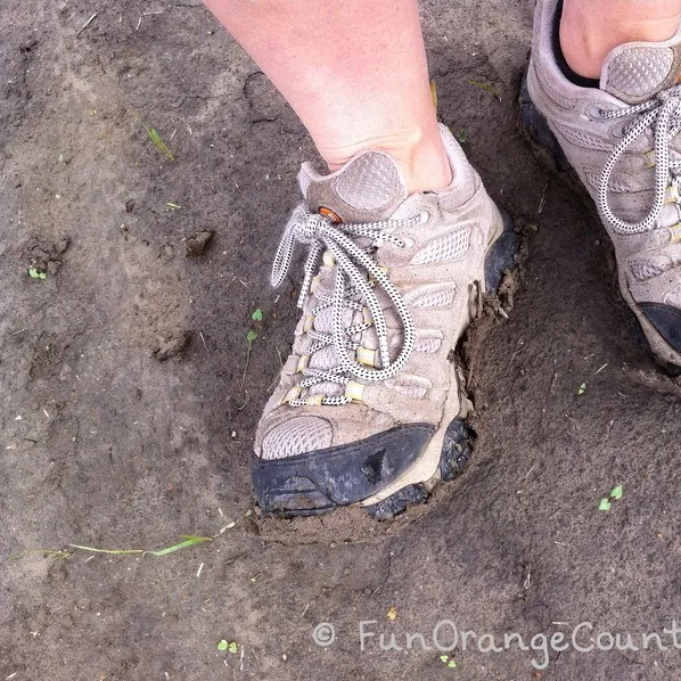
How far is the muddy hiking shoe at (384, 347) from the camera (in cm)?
54.7
